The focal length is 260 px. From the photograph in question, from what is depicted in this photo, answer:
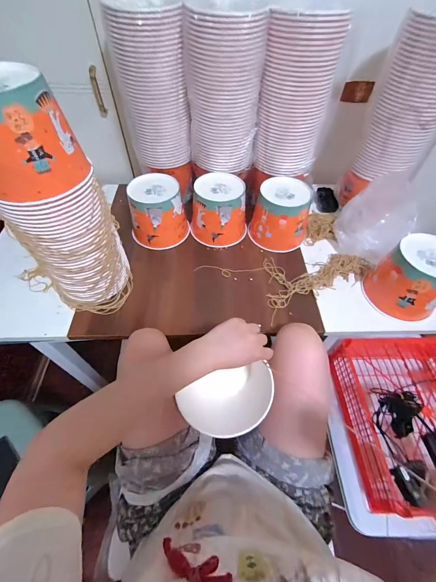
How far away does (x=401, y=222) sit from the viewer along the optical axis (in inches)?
25.81

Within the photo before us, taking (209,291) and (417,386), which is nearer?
(209,291)

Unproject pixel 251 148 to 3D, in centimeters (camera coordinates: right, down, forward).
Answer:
(8.8, -37.3, 68.8)

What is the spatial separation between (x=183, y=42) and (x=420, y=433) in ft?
3.64

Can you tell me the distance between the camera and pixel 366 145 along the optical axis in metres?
0.67

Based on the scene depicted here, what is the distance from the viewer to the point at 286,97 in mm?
601

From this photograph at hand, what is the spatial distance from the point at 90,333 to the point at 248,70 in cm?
66.8

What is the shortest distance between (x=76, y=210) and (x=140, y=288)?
239 millimetres

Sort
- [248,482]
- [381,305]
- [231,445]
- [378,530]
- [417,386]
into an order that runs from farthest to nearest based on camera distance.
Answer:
[417,386] > [378,530] > [381,305] > [231,445] > [248,482]

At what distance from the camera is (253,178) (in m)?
0.81

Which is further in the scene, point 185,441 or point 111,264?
point 111,264

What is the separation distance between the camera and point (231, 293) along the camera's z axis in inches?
25.19

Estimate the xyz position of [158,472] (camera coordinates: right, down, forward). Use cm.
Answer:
(-9.8, 30.1, 43.5)

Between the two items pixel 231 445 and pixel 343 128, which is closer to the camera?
pixel 231 445

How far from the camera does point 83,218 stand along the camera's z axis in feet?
1.53

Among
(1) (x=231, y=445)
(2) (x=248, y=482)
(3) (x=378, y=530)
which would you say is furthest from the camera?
(3) (x=378, y=530)

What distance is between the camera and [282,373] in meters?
0.48

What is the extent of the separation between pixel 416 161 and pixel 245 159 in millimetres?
419

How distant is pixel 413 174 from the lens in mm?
677

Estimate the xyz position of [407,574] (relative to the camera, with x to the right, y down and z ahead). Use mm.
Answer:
(507, 758, 700)

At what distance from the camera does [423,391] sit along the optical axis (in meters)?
0.80

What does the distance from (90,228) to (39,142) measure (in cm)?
15.3

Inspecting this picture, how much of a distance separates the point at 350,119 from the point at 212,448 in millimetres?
892
